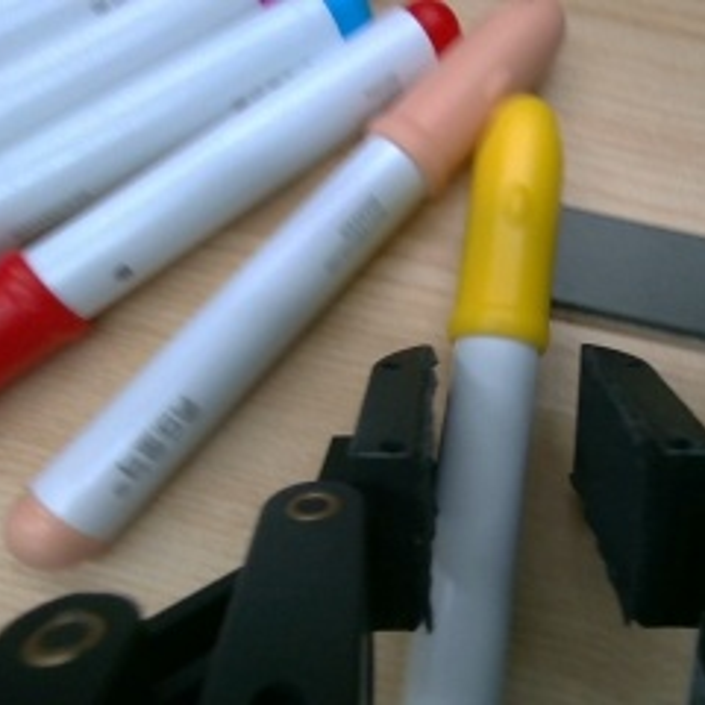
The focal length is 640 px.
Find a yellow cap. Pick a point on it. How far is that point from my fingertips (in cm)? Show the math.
Where the fingertips would meet: at (501, 389), depth ~ 11.2 cm
Yellow cap: at (515, 198), depth ~ 11.1 cm
Ahead = object depth - fingertip depth = 11.1 - 11.2 = -0.1 cm
Right of the fingertips ~ 0.2 cm
Down from the fingertips ~ -3.3 cm
Total distance = sqrt(ahead**2 + right**2 + down**2) = sqrt((-0.1)**2 + 0.2**2 + (-3.3)**2) = 3.3 cm
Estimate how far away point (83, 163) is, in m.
0.114
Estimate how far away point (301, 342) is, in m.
0.119
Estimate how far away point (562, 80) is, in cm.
13.6
